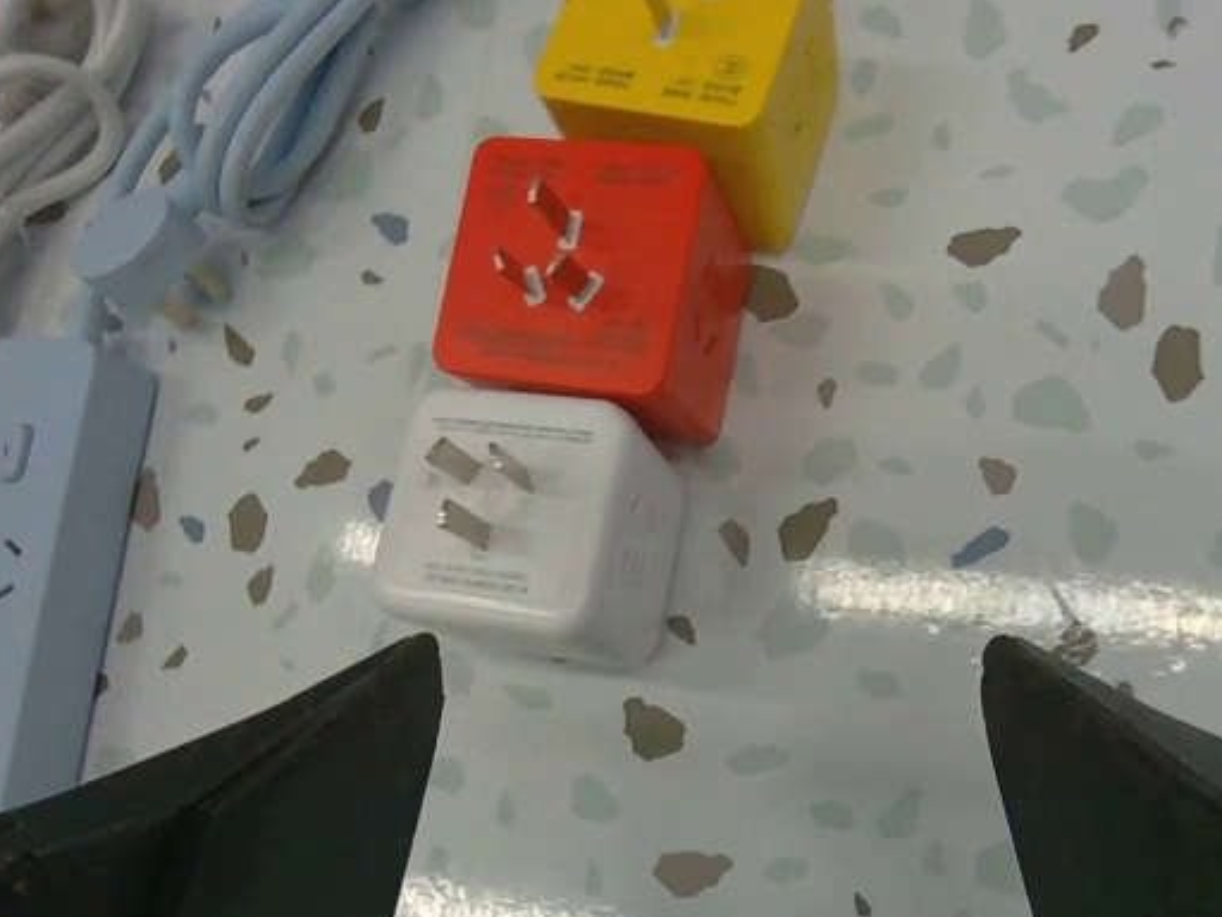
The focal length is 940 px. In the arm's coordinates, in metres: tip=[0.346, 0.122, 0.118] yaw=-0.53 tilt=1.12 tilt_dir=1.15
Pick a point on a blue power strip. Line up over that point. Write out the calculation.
Blue power strip: pixel (34, 543)
Where the gripper would land: (807, 702)
Gap right in the picture ≈ -0.227 m
Gap up in the picture ≈ 0.049 m
Picture right, in the arm's axes = (cos(yaw), sin(yaw)) = (cos(-0.53), sin(-0.53)) = (0.863, -0.506)
Picture up, in the arm's axes = (-sin(yaw), cos(yaw)) = (0.506, 0.863)
Move = gap right · picture right + gap up · picture up = -0.227 · (0.863, -0.506) + 0.049 · (0.506, 0.863) = (-0.171, 0.157) m
Target = tip + move = (0.346, 0.122) + (-0.171, 0.157) = (0.175, 0.279) m
Distance to move = √((-0.171)² + 0.157²) = 0.232 m
Lined up before the move (within 0.02 m)? 0.232 ≥ 0.02, so no
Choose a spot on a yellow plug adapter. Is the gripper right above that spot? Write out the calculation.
Yellow plug adapter: pixel (702, 53)
Where the gripper would land: (807, 702)
Gap right in the picture ≈ -0.010 m
Gap up in the picture ≈ 0.146 m
Picture right, in the arm's axes = (cos(yaw), sin(yaw)) = (cos(-0.53), sin(-0.53)) = (0.863, -0.506)
Picture up, in the arm's axes = (-sin(yaw), cos(yaw)) = (0.506, 0.863)
Move = gap right · picture right + gap up · picture up = -0.010 · (0.863, -0.506) + 0.146 · (0.506, 0.863) = (0.065, 0.131) m
Target = tip + move = (0.346, 0.122) + (0.065, 0.131) = (0.411, 0.253) m
Distance to move = √(0.065² + 0.131²) = 0.146 m
Lined up (within 0.02 m)? 0.146 ≥ 0.02, so no
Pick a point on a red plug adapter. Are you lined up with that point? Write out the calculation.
Red plug adapter: pixel (600, 268)
Where the gripper would land: (807, 702)
Gap right in the picture ≈ -0.036 m
Gap up in the picture ≈ 0.096 m
Picture right, in the arm's axes = (cos(yaw), sin(yaw)) = (cos(-0.53), sin(-0.53)) = (0.863, -0.506)
Picture up, in the arm's axes = (-sin(yaw), cos(yaw)) = (0.506, 0.863)
Move = gap right · picture right + gap up · picture up = -0.036 · (0.863, -0.506) + 0.096 · (0.506, 0.863) = (0.018, 0.101) m
Target = tip + move = (0.346, 0.122) + (0.018, 0.101) = (0.364, 0.223) m
Distance to move = √(0.018² + 0.101²) = 0.103 m
Lined up (within 0.02 m)? 0.103 ≥ 0.02, so no
